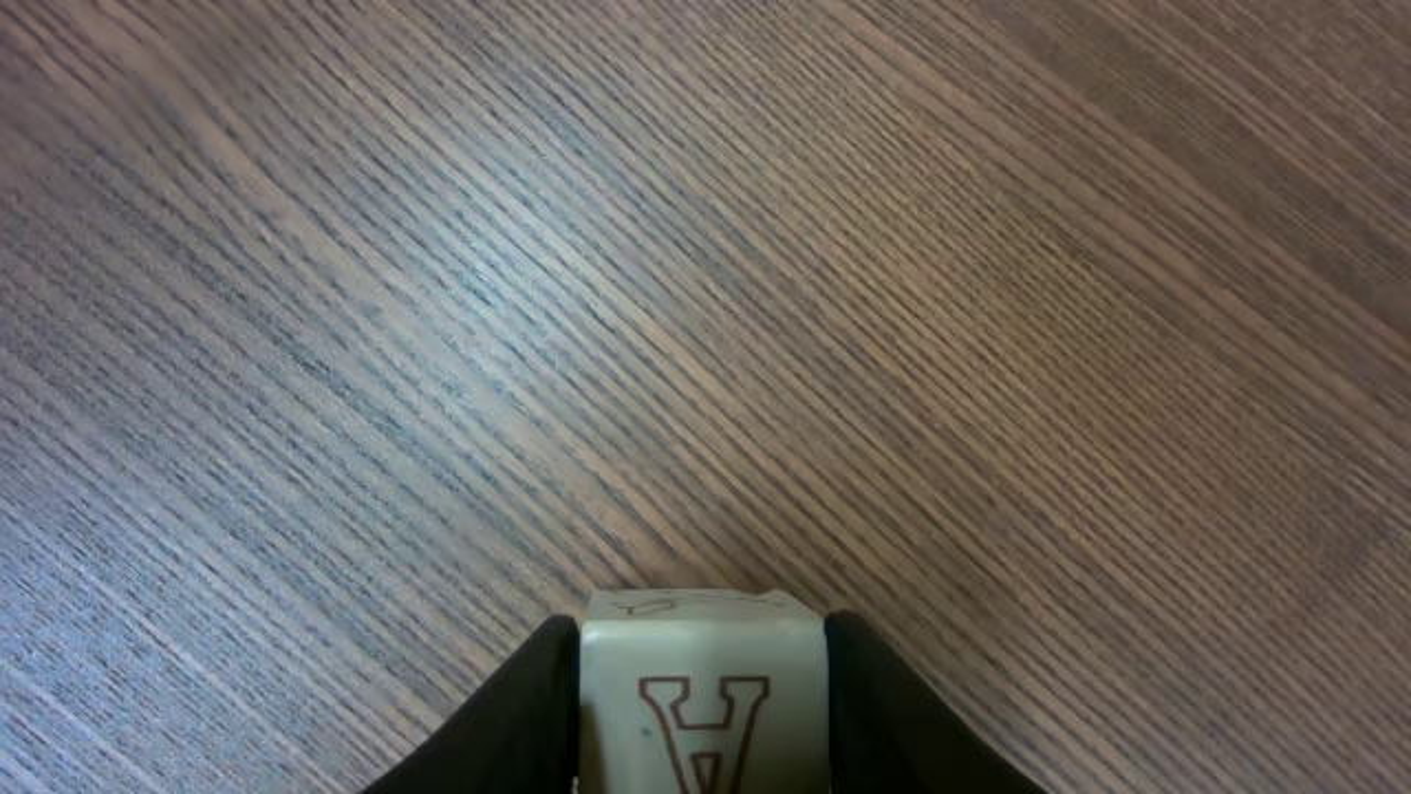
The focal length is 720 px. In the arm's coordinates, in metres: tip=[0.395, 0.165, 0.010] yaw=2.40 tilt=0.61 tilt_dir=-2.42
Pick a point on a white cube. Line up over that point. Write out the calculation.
White cube: at (702, 664)
Where the gripper would land: (699, 652)
Gap right in the image ≈ 0.000 m
Gap up in the image ≈ 0.000 m
Image right, in the arm's axes = (cos(yaw), sin(yaw)) = (cos(2.40), sin(2.40)) = (-0.737, 0.675)
Image up, in the arm's axes = (-sin(yaw), cos(yaw)) = (-0.675, -0.737)
Move = gap right × image right + gap up × image up = 0.000 × (-0.737, 0.675) + 0.000 × (-0.675, -0.737) = (0.000, 0.000) m
Target = tip + move = (0.395, 0.165) + (0.000, 0.000) = (0.395, 0.165) m
Length of the move = √(0.000² + 0.000²) = 0.000 m
Lined up before moving (within 0.02 m)? 0.000 < 0.02, so yes
